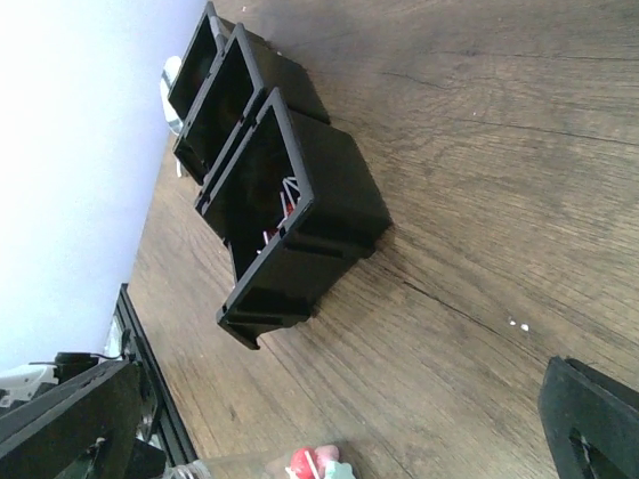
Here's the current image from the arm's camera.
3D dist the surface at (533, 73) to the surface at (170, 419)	23 inches
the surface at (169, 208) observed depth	30 inches
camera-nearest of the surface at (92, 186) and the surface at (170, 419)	the surface at (170, 419)
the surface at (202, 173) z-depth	22 inches
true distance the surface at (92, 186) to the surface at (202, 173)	17 inches
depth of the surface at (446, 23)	12 inches
